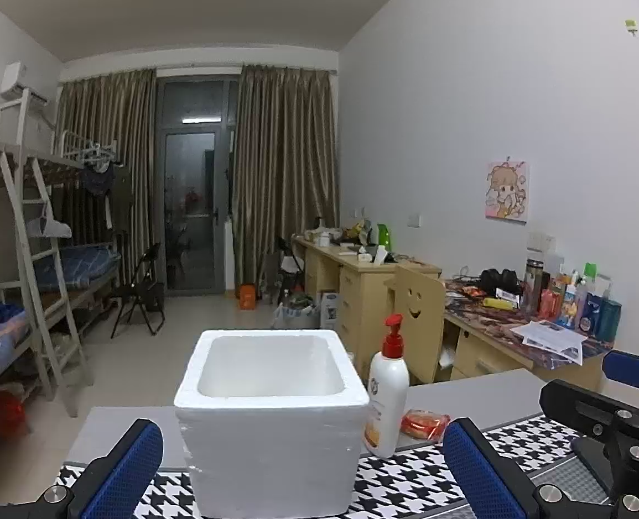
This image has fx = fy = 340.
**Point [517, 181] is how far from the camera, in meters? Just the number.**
1.443

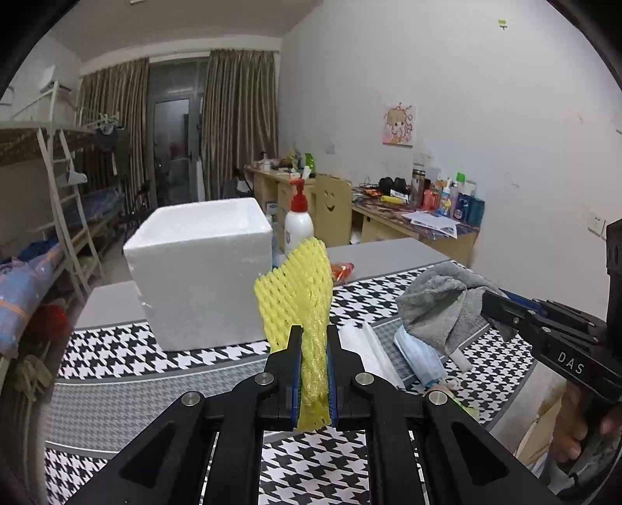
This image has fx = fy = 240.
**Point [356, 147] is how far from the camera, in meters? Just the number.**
1.828

